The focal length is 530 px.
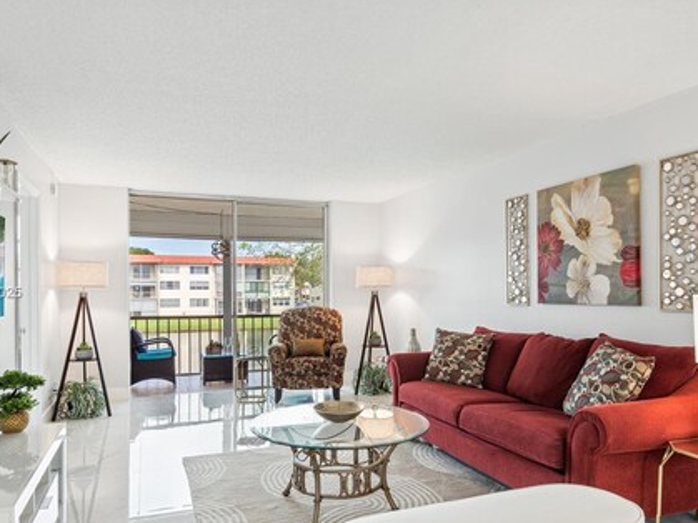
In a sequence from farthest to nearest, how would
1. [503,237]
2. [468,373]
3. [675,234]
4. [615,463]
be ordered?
[503,237] > [468,373] > [675,234] > [615,463]

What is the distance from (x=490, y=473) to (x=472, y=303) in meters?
2.30

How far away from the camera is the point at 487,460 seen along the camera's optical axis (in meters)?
3.15

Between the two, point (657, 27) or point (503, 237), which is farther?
point (503, 237)

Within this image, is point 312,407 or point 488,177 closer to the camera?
point 312,407

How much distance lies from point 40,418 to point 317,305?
3.51 m

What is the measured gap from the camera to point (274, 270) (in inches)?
275

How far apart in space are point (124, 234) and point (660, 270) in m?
5.33

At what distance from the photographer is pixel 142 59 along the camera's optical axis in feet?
9.14

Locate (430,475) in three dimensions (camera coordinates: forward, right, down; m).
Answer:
(3.47, 0.55, 1.45)

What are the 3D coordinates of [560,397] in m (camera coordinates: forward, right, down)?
(3.40, 1.38, 0.89)

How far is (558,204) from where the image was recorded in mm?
4154

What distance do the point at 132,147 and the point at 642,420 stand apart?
13.4 feet

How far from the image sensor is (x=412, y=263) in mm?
6424

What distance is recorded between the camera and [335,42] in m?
2.64

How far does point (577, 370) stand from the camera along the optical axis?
340 cm

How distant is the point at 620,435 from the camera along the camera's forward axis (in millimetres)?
2461

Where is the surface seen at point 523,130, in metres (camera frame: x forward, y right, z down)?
(4.07, 1.32, -0.98)

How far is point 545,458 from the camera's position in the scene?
269 centimetres

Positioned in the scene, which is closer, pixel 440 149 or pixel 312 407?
pixel 312 407

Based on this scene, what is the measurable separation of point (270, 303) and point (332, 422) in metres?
3.90

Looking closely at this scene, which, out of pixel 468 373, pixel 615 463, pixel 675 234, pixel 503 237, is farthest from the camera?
pixel 503 237

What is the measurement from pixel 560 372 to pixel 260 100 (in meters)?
2.62
